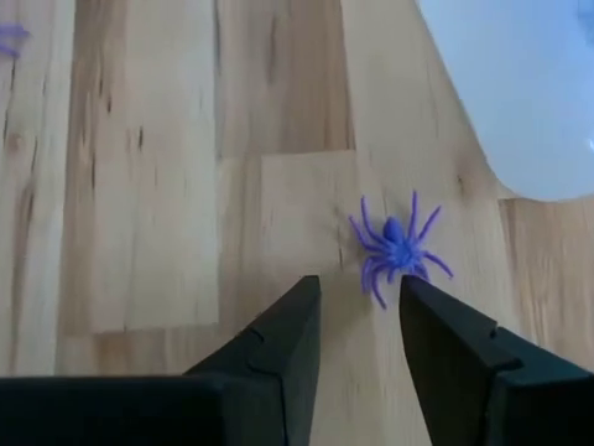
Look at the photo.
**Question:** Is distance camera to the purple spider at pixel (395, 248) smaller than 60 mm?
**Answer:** No.

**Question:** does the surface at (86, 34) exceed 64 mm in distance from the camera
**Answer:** Yes.

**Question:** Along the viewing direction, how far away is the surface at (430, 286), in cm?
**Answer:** The camera is 9.4 cm from the surface at (430, 286).

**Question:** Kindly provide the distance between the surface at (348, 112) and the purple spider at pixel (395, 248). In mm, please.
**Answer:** They're about 46 mm apart.

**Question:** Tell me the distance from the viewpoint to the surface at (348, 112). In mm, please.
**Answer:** Roughly 128 mm from the viewpoint.

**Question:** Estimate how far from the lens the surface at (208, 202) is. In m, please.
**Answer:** It's roughly 0.122 m from the lens.

